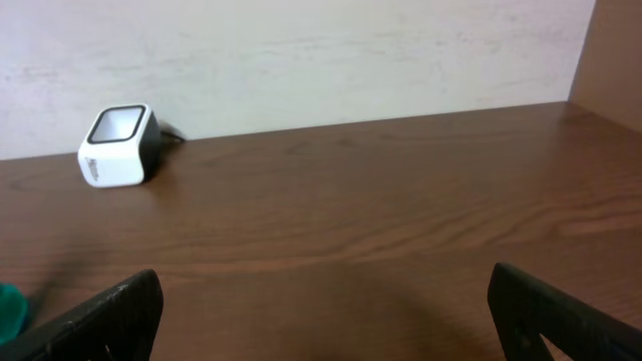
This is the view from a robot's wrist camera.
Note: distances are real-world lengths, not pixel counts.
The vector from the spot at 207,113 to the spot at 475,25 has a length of 48.7 centimeters.
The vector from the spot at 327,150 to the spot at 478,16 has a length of 33.9 centimeters.
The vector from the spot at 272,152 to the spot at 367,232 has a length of 24.2 centimeters.
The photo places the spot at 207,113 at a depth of 58.0 centimeters.
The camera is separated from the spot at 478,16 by 53.7 centimeters.
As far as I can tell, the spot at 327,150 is 52.5 centimeters from the camera.
